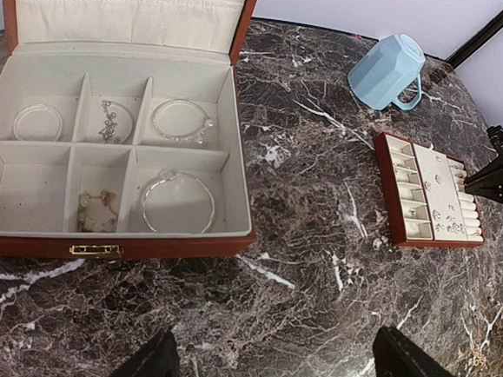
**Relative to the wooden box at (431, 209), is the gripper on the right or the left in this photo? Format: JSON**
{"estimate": "left"}

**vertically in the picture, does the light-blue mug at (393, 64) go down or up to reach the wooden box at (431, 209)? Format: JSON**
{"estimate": "down"}

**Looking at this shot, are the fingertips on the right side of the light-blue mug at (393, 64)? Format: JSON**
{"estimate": false}

